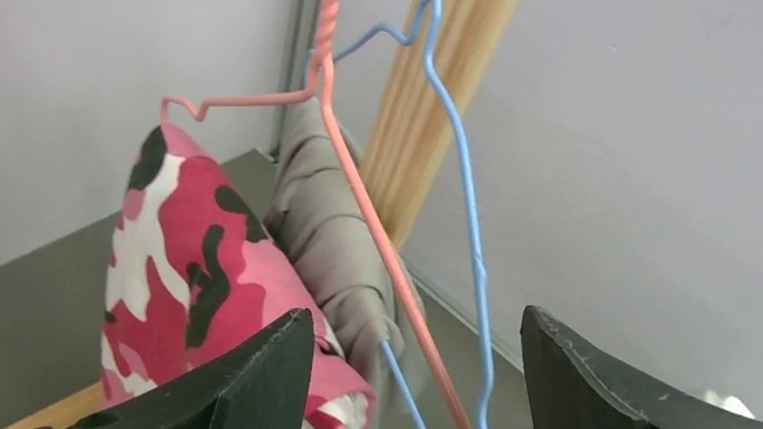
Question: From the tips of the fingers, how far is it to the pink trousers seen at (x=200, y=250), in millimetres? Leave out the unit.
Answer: 182

